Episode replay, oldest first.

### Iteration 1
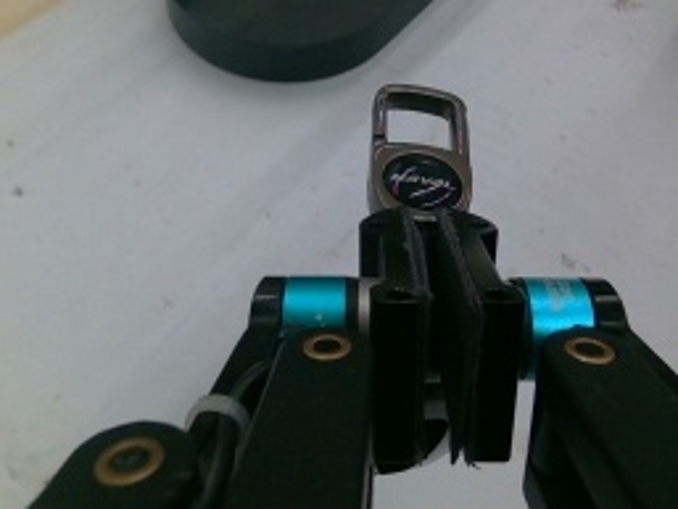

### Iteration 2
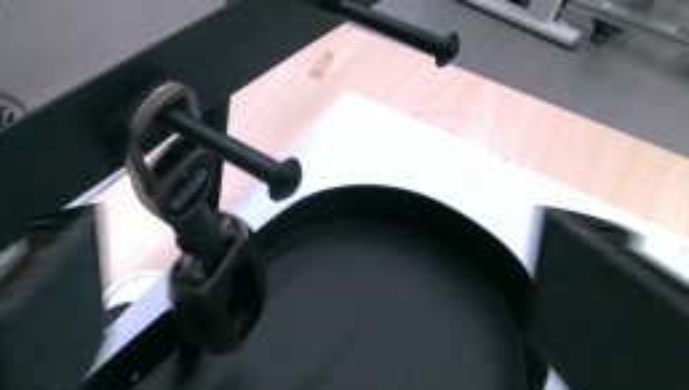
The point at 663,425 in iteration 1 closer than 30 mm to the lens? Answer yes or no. no
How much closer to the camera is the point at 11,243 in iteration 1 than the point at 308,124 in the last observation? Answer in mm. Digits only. 159
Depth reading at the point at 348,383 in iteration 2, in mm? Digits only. 284
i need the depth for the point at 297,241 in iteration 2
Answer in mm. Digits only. 336
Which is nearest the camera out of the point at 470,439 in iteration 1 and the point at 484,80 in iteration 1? point at 470,439 in iteration 1
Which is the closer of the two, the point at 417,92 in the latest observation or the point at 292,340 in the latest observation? point at 292,340 in the latest observation
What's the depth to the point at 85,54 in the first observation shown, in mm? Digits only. 341
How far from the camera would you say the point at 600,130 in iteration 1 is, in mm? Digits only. 334
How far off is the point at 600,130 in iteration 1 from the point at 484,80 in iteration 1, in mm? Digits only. 76
